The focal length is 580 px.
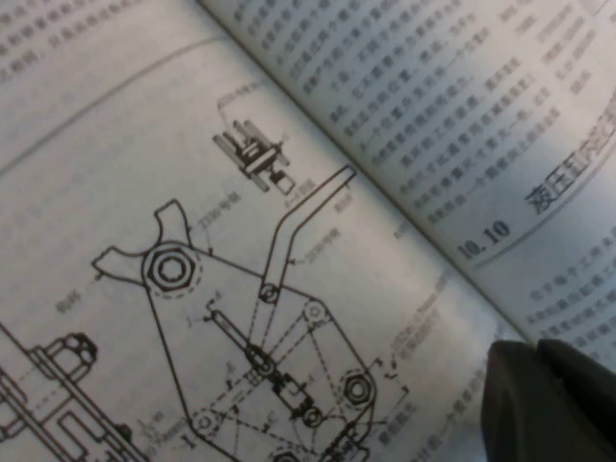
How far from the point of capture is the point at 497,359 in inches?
4.18

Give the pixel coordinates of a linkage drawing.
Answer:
[251, 347]

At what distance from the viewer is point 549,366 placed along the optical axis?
0.10 meters

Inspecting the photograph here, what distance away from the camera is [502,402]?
0.328 ft

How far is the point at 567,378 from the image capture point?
0.313ft

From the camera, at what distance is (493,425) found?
0.351 ft

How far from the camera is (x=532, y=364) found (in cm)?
9.9
